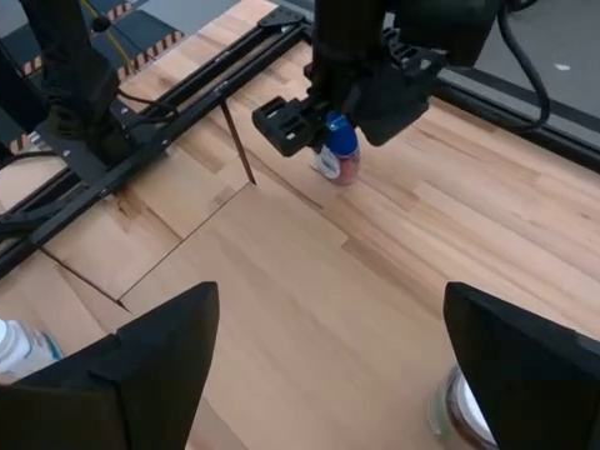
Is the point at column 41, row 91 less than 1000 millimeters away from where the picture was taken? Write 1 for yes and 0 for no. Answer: 1
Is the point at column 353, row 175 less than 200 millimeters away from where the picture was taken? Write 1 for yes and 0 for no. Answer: 0
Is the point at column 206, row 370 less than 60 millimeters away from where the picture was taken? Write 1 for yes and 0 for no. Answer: 0
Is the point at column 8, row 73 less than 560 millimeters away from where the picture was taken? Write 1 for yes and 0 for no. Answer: 0
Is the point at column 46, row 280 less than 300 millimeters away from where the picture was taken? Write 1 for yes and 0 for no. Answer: 0
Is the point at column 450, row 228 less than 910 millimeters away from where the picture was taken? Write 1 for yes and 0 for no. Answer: 1
